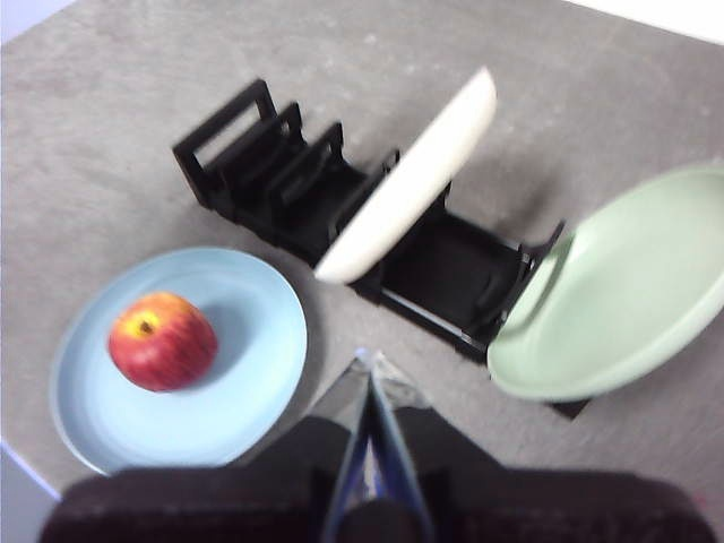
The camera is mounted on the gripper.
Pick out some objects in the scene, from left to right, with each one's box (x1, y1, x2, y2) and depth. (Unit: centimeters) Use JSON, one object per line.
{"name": "light blue plate", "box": [50, 248, 307, 474], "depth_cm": 39.5}
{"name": "red apple", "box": [107, 292, 217, 391], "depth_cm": 36.4}
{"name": "black dish rack", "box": [173, 79, 564, 363], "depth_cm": 45.6}
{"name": "light green plate", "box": [488, 167, 724, 400], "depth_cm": 35.4}

